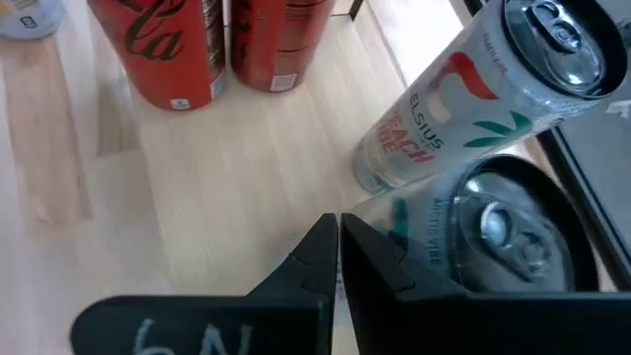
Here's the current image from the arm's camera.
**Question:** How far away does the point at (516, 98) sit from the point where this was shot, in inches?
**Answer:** The camera is 4.6 in from the point at (516, 98).

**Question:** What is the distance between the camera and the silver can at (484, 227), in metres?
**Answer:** Maybe 0.081 m.

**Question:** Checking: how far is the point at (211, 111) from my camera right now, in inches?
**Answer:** It's about 9.4 in away.

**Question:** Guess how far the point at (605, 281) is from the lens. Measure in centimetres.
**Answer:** 32.8 cm.

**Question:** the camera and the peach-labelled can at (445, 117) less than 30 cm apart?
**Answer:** Yes

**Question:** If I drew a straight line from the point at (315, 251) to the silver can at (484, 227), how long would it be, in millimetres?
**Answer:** It comes to 44 mm.

